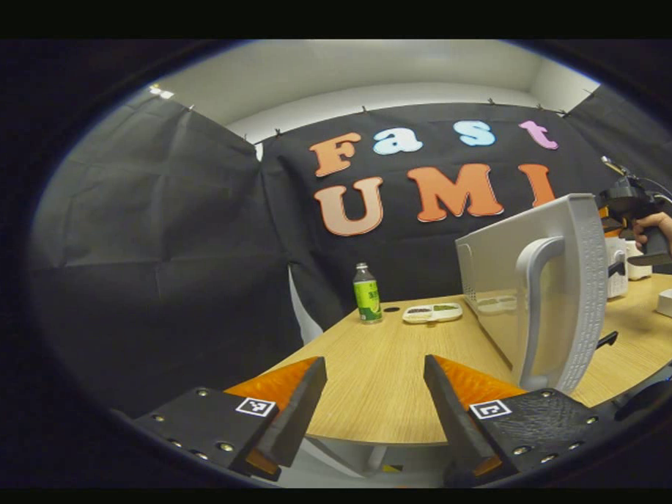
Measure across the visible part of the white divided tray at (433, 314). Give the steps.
True span ≈ 17.2 cm
Edges: (401, 316), (462, 310)
Apparent span = √((462 - 401)² + (316 - 310)²) = 61 px
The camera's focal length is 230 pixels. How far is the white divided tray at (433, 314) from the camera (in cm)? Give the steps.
Depth = focal length × true span / apparent span = 230 × 17.2 / 61 = 64.9 cm
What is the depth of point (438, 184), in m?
0.886
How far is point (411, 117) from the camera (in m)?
0.866
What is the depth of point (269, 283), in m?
0.973
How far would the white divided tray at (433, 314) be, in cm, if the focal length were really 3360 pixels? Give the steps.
Depth = focal length × true span / apparent span = 3360 × 17.2 / 61 = 947.4 cm
